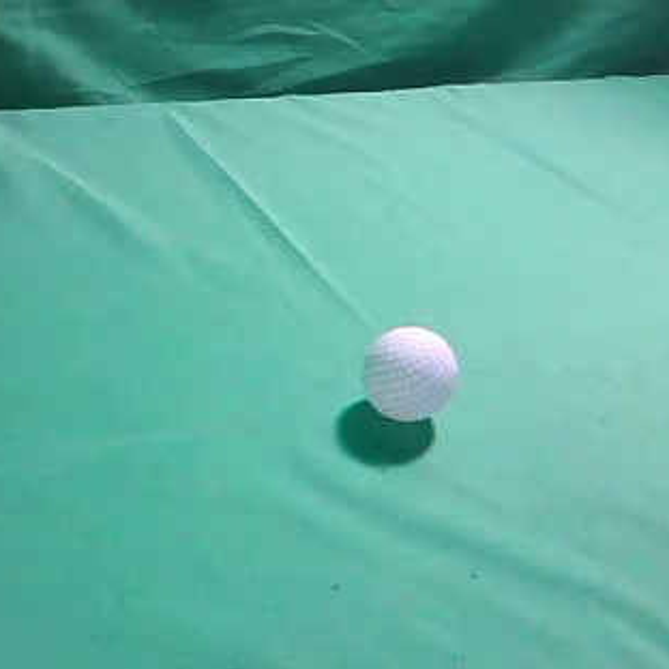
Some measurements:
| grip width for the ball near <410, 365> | 3.7 cm |
